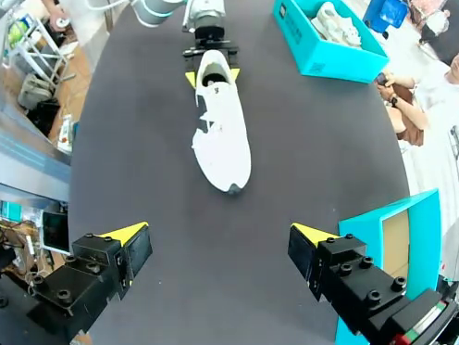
Prompt: To make the shoe located at (220, 140) bump the teal shoebox located at (323, 57) by a sideways shove, should the shove go leftward or rightward, as the camera sees it?
Response: rightward

Prompt: In the camera image, is it false that the shoe located at (220, 140) isn't on the teal shoebox located at (323, 57)'s right?
Response: no

